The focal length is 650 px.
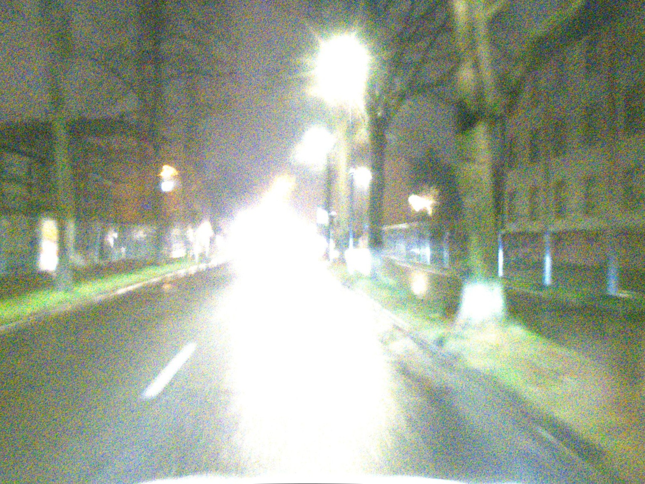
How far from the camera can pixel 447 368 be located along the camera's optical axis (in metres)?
7.97

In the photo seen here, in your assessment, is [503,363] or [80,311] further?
[80,311]

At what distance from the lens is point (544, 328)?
998 centimetres

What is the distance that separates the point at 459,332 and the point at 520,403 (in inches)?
118

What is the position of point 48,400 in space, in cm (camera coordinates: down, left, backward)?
(146, 265, -624)

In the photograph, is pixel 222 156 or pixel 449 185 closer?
pixel 449 185

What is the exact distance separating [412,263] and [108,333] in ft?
80.1

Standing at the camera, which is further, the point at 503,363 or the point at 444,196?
the point at 444,196

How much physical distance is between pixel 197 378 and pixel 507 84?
6138 millimetres

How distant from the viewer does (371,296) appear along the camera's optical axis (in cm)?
1681

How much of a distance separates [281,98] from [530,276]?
17710 millimetres

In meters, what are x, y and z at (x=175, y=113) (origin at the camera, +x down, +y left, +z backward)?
(-5.31, 6.35, -28.03)

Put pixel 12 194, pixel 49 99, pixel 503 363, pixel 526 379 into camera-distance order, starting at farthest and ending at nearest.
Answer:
pixel 12 194 → pixel 49 99 → pixel 503 363 → pixel 526 379

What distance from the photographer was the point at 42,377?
23.8 ft

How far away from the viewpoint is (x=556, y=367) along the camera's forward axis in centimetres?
716

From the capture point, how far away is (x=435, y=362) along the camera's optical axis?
830 centimetres

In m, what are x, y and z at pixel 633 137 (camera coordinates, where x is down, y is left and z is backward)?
(-4.34, -13.57, -28.82)

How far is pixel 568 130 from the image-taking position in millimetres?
35436

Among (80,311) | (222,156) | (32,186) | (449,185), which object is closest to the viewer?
(449,185)

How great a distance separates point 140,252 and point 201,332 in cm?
3512

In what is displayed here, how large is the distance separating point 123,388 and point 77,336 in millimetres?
4283

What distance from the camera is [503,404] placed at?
640cm

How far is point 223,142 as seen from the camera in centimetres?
3067
